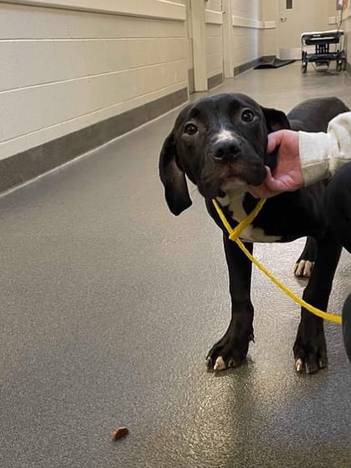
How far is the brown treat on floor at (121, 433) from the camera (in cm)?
113.2
